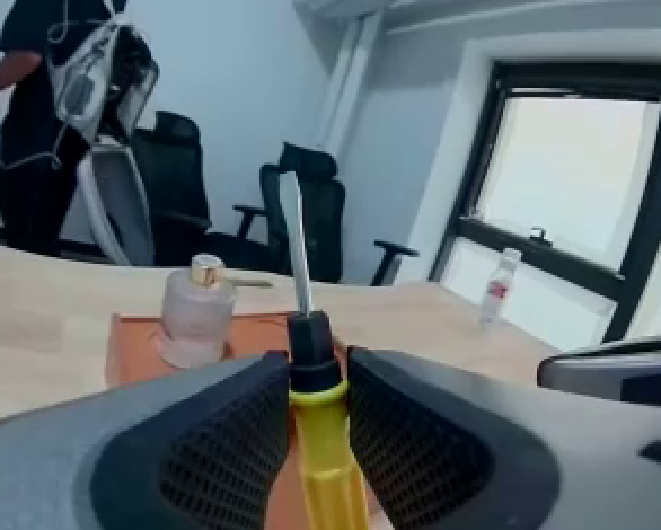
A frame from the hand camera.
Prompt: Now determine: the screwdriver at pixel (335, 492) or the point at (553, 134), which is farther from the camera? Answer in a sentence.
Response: The point at (553, 134) is the farther one.

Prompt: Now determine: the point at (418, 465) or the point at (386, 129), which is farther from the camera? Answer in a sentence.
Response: The point at (386, 129) is the farther one.

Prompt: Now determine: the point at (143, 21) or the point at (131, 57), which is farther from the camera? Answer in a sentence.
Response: The point at (143, 21) is the farther one.

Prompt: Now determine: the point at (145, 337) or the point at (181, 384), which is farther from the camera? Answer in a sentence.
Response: The point at (145, 337) is the farther one.

